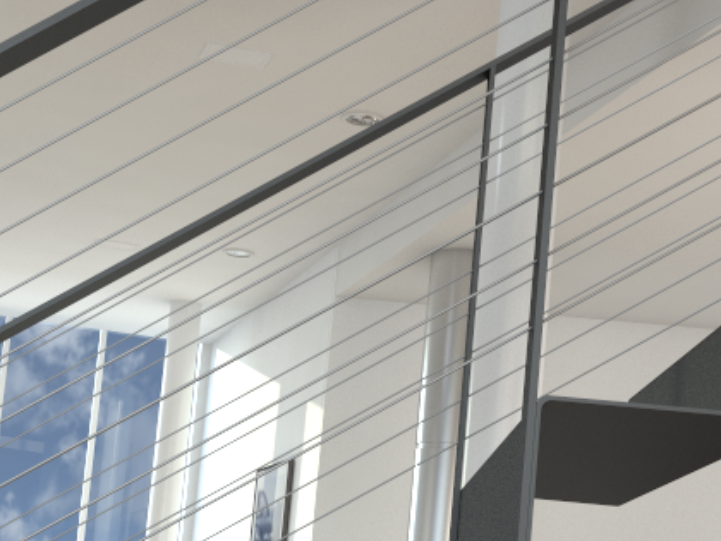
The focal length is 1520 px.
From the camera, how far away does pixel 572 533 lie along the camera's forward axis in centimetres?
562

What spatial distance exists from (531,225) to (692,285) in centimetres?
223

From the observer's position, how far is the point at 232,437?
7247mm

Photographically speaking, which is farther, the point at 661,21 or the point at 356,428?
the point at 356,428

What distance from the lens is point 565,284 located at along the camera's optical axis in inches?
210

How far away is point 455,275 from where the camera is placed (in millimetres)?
4964

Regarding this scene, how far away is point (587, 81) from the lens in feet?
12.3

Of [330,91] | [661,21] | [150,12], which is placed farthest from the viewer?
[330,91]

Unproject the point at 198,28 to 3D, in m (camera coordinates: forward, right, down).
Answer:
(3.92, -0.41, -0.61)

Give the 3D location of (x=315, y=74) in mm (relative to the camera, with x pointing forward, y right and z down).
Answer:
(4165, -125, -519)

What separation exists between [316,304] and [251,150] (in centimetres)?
133

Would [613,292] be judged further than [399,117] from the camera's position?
Yes

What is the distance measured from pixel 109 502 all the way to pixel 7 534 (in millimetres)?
553

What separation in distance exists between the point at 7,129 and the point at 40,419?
3.28 meters

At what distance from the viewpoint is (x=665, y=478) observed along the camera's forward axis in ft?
6.34

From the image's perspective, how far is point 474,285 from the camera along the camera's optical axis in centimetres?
235

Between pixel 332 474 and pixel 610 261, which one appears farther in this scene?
pixel 332 474

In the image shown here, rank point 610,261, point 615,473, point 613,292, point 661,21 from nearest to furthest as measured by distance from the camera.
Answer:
1. point 615,473
2. point 661,21
3. point 610,261
4. point 613,292

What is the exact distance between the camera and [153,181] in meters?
5.25

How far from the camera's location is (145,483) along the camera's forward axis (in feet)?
26.0

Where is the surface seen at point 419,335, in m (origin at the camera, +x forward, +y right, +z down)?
(5.79, 0.22, 0.25)

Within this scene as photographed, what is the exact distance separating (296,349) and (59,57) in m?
2.34

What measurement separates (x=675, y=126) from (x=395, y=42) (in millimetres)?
719
